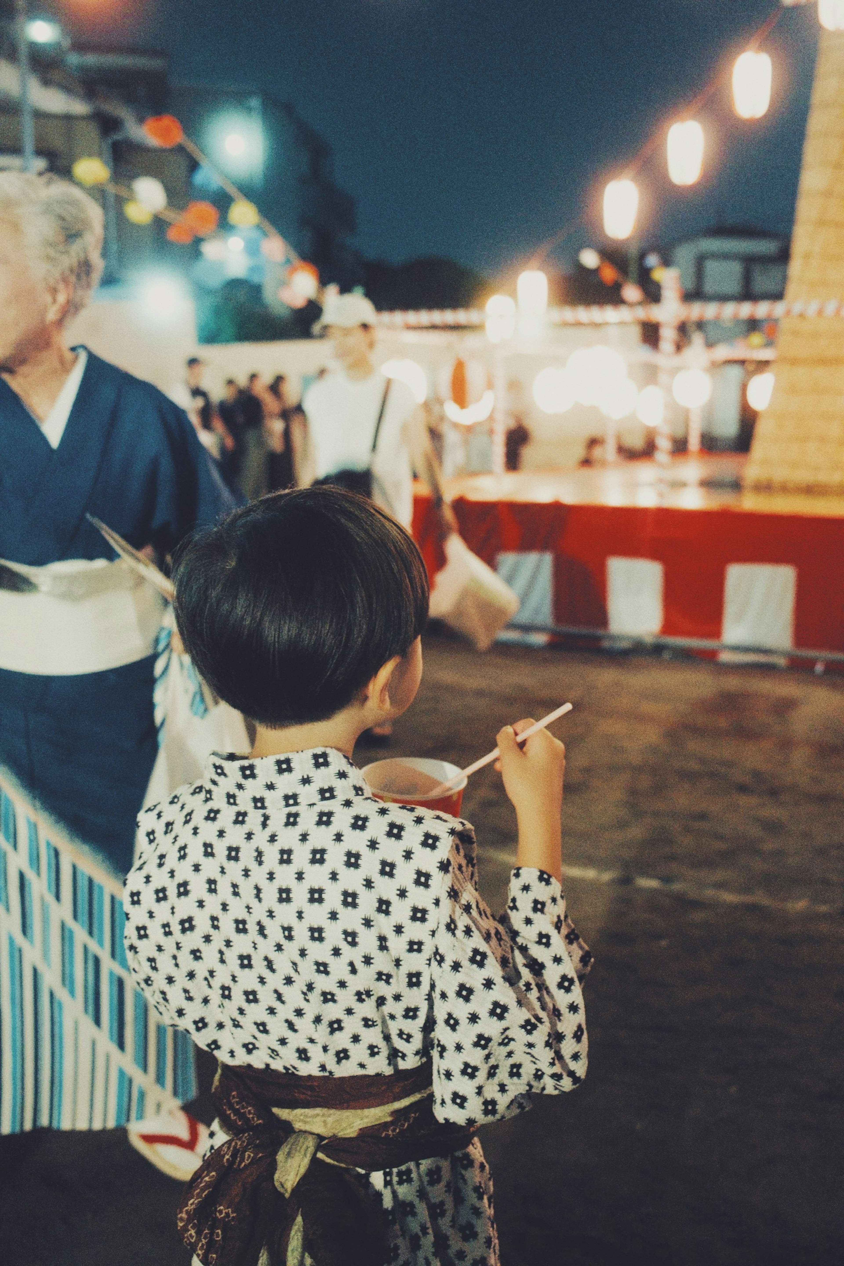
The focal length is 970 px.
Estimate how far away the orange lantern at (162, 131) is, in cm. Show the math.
Edges: (143, 130), (183, 130)
Physical size ≈ 32.8 cm
Size in pixels = 183 - 143 = 40 px
Distance = focal length · physical size / size in pixels = 970 · 32.8 / 40 = 795.4 cm
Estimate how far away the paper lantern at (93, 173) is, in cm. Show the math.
Edges: (71, 171), (109, 171)
Physical size ≈ 34.7 cm
Size in pixels = 109 - 71 = 38 px
Distance = focal length · physical size / size in pixels = 970 · 34.7 / 38 = 885.8 cm
